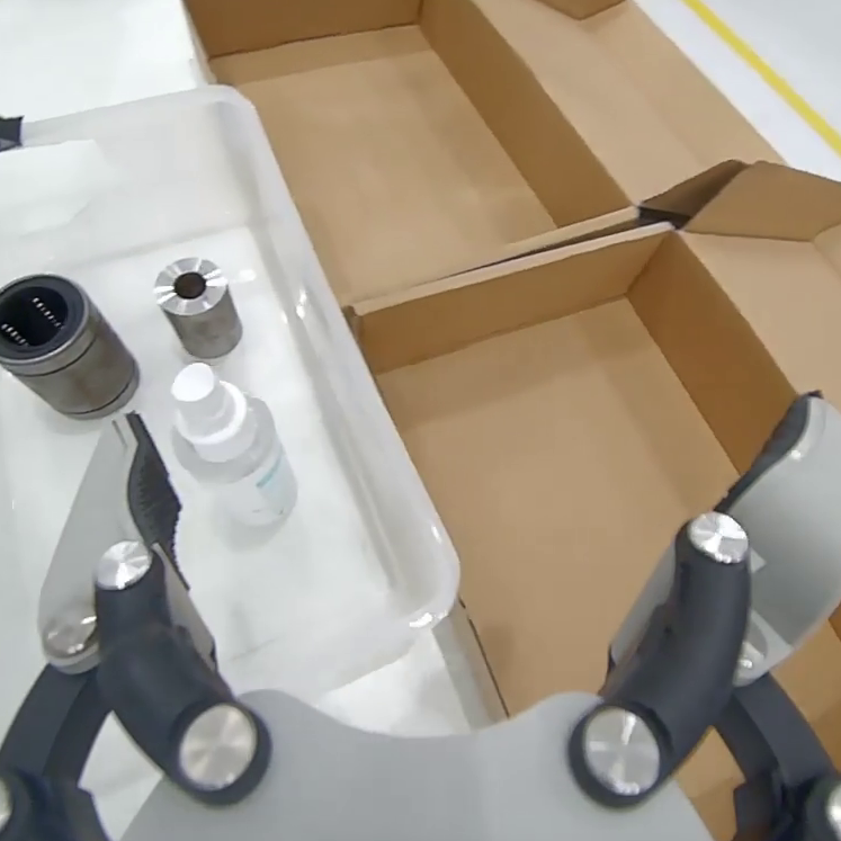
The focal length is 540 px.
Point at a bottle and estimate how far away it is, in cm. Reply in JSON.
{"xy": [230, 427], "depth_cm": 19.6}
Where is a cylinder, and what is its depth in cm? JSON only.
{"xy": [70, 369], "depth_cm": 26.2}
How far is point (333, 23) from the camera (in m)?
0.466
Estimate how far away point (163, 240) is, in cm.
35.9
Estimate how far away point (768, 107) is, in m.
1.649
